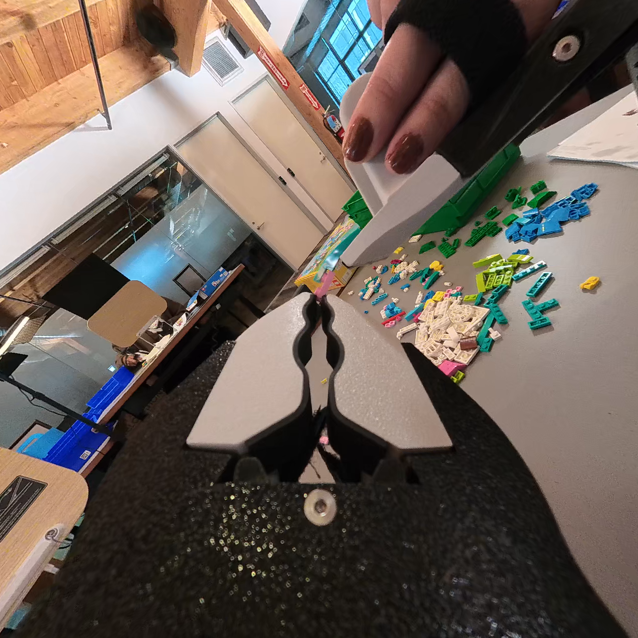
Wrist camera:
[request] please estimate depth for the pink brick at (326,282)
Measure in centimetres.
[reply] Approx. 13.5 centimetres
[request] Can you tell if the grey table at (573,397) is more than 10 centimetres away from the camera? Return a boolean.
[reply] True
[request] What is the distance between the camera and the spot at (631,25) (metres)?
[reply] Approx. 0.079 metres
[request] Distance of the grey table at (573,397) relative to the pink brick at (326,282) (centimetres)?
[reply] Approx. 21.3 centimetres
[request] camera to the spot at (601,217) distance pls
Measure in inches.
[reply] Approx. 11.5 inches
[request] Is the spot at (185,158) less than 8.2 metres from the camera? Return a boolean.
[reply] True
